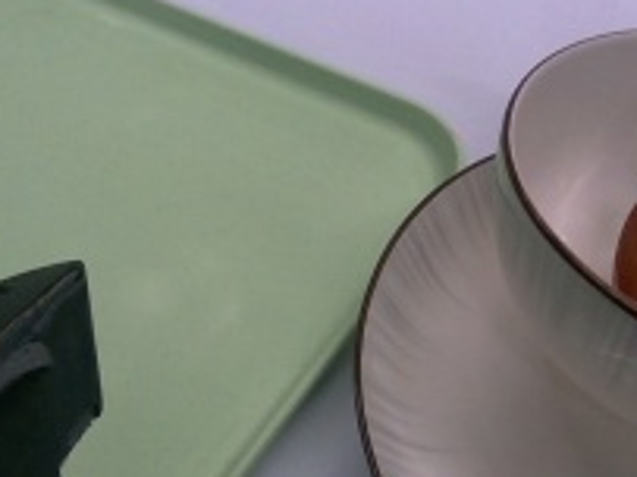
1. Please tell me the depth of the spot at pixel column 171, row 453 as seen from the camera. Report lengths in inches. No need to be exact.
Roughly 7 in from the viewpoint.
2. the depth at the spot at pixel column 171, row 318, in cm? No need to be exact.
Looks like 20 cm.
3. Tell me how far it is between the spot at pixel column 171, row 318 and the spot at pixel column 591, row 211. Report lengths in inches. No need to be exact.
It comes to 5 in.
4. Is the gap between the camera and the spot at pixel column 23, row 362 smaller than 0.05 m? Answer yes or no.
no
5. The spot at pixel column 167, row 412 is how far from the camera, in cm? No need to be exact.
Looks like 18 cm.
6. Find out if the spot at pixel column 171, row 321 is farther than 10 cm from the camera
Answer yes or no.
yes
